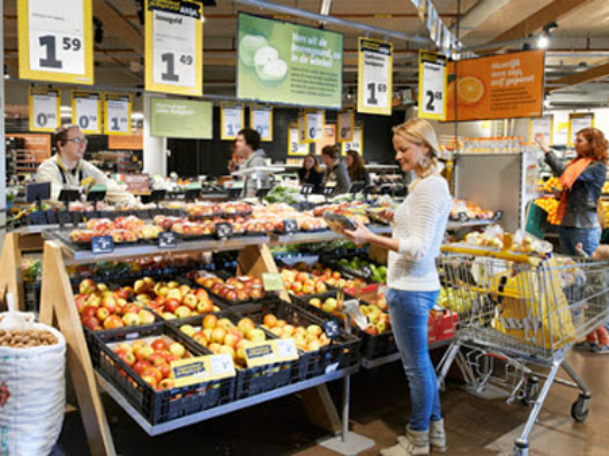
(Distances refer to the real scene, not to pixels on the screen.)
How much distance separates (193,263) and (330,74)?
2.73 meters

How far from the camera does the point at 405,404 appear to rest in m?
3.83

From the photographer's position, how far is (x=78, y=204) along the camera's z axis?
4176mm

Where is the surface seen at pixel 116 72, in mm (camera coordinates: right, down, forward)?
(-5656, -4704, 16935)

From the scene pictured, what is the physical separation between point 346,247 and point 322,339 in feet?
5.89

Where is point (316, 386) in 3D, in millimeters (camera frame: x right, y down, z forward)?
(72, 932, 3277)

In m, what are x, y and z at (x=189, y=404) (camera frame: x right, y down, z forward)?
(-0.52, 0.80, 2.53)

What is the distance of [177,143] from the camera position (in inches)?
744

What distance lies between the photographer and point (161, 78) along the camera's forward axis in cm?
491

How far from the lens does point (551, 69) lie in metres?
13.9

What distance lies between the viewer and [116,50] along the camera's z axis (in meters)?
13.1

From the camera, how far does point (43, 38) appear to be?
432cm

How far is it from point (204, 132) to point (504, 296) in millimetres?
10185

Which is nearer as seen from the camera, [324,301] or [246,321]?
[246,321]

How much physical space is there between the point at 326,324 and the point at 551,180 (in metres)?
9.89

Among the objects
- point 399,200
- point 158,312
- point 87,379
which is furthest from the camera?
point 399,200

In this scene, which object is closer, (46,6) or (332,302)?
(332,302)

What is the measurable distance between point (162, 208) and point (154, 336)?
1.38 meters

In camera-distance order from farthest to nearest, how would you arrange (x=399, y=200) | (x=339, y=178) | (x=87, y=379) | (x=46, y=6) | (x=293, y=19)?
(x=293, y=19)
(x=339, y=178)
(x=399, y=200)
(x=46, y=6)
(x=87, y=379)

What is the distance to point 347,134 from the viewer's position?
16370 millimetres

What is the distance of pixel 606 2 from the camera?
9.43 metres

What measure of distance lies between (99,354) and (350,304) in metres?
1.36

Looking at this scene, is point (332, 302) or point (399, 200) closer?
point (332, 302)
